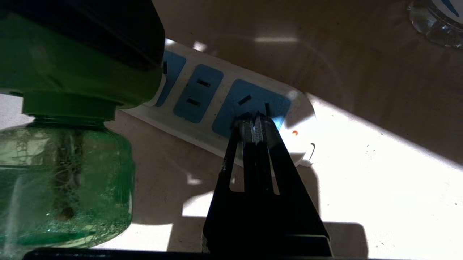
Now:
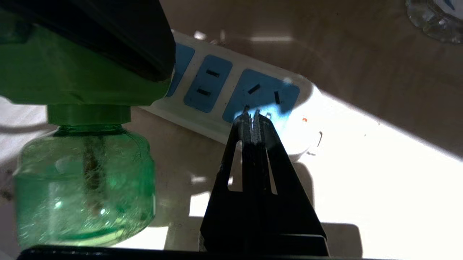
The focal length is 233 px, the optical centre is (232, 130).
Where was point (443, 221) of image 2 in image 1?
out of view
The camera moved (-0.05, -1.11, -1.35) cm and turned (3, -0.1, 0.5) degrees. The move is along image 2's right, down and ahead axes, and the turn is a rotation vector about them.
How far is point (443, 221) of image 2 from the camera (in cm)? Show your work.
In image 1: out of view, so can't triangulate
Depth ≈ 11.5 cm
